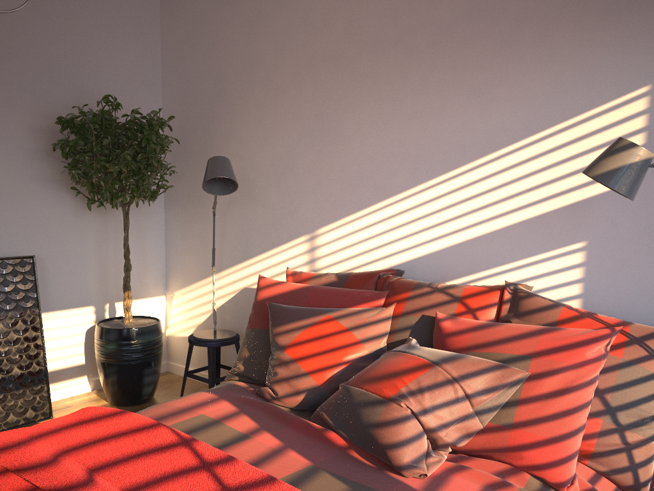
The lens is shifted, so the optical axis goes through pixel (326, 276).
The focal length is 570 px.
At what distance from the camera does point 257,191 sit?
3.73 metres

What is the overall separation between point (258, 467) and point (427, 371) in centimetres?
67

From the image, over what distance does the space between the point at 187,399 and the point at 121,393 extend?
60.8 inches

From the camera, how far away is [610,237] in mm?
2425

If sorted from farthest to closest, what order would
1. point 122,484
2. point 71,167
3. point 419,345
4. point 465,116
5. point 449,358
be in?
point 71,167 → point 465,116 → point 419,345 → point 449,358 → point 122,484

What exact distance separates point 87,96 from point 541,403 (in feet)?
11.3

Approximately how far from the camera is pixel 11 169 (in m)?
3.49

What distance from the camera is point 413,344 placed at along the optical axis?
2.29 meters

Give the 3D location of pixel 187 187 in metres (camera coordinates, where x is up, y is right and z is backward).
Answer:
(0.66, -1.03, -4.18)

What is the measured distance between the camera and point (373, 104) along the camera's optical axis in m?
3.11

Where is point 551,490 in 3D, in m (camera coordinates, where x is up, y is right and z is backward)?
(-0.69, 0.73, -1.84)

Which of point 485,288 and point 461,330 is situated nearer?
point 461,330

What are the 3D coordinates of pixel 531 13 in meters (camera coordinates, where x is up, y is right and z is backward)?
(1.18, 0.92, -2.54)

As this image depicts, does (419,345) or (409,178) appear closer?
(419,345)

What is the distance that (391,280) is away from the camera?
9.38ft

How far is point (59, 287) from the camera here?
380cm

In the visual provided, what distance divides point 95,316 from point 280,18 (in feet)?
7.79

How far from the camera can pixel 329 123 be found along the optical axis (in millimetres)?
3311

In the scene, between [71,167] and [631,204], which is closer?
[631,204]

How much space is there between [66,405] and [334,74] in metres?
2.74

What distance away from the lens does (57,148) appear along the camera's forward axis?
3421 mm

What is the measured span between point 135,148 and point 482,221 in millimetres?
2130

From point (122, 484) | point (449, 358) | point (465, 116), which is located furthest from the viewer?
point (465, 116)
